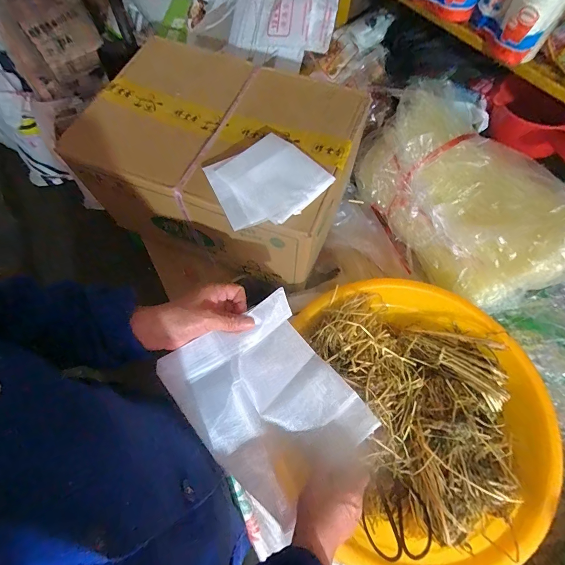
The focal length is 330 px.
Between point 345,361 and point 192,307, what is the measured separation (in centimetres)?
26.7

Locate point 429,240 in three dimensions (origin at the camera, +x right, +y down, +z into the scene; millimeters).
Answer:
(281, -81, 633)

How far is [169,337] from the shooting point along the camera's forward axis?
384mm

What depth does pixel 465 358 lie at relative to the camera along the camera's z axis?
0.544 metres

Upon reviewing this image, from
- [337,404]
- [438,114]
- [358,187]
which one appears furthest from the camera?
[358,187]

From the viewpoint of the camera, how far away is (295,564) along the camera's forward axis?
12.89 inches

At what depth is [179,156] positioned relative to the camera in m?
0.544

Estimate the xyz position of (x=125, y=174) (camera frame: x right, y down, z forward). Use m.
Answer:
(-0.245, -0.169, 0.519)

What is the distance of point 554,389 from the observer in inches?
23.71

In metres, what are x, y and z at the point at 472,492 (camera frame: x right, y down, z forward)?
(0.250, 0.276, 0.437)

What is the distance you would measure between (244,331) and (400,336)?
0.328m

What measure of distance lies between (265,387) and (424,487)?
0.876 feet

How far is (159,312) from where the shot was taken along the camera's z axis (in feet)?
1.250

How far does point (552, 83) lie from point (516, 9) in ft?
0.419

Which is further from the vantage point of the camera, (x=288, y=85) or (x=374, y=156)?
(x=374, y=156)

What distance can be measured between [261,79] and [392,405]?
593 mm

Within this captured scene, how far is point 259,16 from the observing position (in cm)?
76.4

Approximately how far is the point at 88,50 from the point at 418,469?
1.594 m

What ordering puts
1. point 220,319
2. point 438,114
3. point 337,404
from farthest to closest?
1. point 438,114
2. point 337,404
3. point 220,319

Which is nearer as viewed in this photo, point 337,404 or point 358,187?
point 337,404

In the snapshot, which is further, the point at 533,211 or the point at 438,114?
the point at 438,114

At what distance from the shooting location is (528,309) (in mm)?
677

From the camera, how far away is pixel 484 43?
1.894 ft
